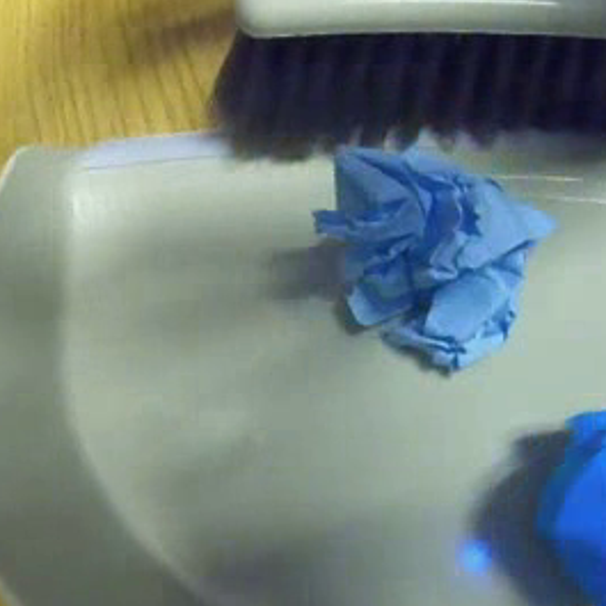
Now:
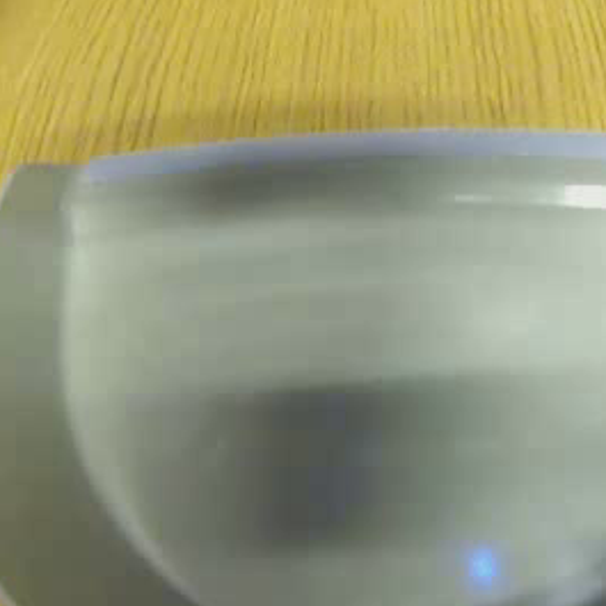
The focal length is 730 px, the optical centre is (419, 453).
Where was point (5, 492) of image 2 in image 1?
moved
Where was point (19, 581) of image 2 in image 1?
moved
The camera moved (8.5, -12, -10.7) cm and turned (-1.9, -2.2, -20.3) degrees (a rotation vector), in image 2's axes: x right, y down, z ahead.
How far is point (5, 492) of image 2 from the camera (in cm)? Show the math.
Match in image 1: it moved, so can't triangulate
Depth by eye ≈ 12.2 cm
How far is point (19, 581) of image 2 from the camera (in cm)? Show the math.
Match in image 1: it moved, so can't triangulate
Depth by eye ≈ 11.3 cm
